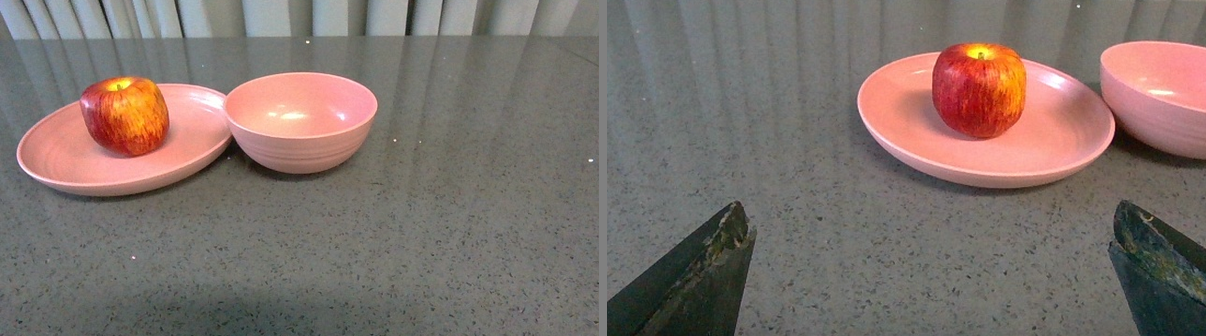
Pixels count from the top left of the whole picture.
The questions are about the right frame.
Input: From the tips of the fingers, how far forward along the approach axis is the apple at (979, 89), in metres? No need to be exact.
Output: around 0.19 metres
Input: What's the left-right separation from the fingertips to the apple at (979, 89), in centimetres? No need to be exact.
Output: 6 centimetres to the right
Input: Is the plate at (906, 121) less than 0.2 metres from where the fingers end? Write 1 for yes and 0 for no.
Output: 0
